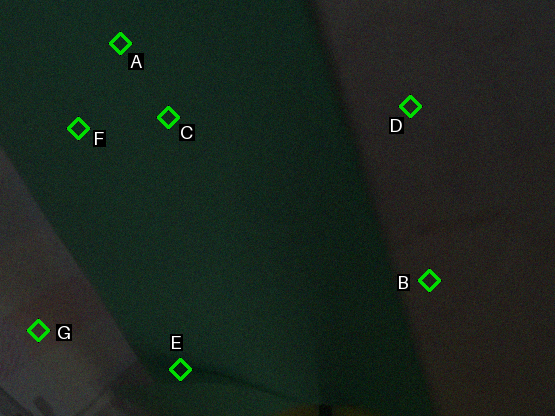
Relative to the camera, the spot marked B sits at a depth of 6 cm.
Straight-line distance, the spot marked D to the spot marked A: 5 cm.
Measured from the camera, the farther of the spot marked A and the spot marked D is the spot marked A.
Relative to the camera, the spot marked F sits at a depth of 10 cm.
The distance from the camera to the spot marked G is 24 cm.
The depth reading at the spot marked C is 8 cm.
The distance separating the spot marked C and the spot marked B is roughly 5 cm.
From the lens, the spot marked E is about 14 cm away.
